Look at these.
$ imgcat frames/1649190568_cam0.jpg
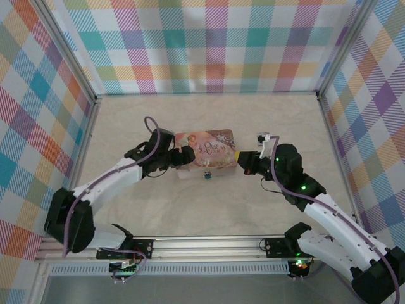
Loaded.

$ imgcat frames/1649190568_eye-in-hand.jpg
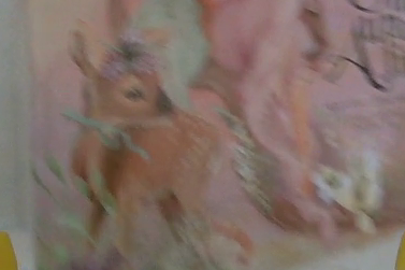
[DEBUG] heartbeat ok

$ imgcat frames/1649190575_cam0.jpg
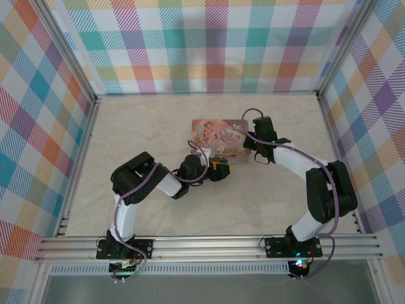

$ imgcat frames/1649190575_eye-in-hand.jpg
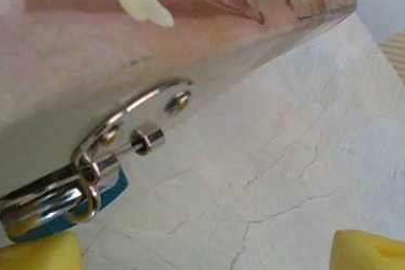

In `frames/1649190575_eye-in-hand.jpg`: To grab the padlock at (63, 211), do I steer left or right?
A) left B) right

A)

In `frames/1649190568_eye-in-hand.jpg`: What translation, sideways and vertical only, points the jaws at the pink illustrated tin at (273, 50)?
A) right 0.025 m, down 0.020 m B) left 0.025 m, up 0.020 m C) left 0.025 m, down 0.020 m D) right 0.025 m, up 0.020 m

D)

